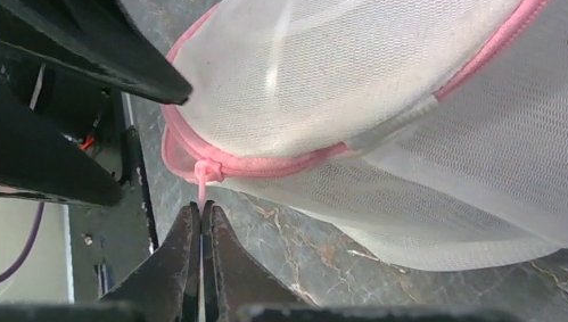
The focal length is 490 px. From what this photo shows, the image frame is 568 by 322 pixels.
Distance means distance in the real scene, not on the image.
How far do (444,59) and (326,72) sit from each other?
3.2cm

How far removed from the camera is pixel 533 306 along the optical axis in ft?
0.690

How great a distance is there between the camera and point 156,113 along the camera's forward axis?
42.0 centimetres

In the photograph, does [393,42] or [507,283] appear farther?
[507,283]

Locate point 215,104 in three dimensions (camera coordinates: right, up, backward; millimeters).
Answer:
(-23, 19, -163)

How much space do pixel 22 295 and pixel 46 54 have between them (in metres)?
0.460

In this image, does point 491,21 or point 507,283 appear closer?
point 491,21

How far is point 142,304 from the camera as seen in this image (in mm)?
73

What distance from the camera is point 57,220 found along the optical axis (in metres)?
0.485

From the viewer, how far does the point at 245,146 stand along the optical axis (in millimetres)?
151

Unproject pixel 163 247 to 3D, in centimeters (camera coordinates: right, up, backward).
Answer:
(-2.6, -1.9, -10.4)

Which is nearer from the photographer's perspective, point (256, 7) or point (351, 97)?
point (351, 97)

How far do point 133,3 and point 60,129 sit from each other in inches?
6.25

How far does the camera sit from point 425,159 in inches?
5.77

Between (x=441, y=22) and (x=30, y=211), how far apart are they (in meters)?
0.529

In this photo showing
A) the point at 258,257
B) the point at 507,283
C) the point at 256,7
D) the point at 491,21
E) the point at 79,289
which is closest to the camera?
the point at 491,21

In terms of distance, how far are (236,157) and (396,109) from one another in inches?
1.92

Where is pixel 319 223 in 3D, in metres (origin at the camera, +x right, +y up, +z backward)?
(0.019, -0.035, -0.284)

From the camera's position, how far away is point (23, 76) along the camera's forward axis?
0.380 metres

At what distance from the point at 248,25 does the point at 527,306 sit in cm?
15.6

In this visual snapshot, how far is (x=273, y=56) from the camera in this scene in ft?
0.518

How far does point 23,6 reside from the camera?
12.1cm

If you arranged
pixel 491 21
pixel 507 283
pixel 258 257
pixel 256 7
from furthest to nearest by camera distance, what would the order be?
pixel 258 257
pixel 507 283
pixel 256 7
pixel 491 21
